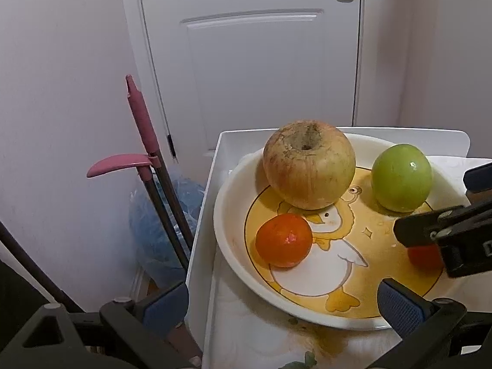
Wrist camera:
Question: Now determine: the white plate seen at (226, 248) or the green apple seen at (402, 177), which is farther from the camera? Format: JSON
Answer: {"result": "green apple"}

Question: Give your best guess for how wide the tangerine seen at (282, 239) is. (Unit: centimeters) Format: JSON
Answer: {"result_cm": 4.0}

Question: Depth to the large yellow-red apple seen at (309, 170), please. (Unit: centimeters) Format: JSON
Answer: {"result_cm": 23.0}

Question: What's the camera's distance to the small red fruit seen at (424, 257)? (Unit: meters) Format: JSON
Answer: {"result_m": 0.213}

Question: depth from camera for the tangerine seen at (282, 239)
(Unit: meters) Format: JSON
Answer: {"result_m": 0.211}

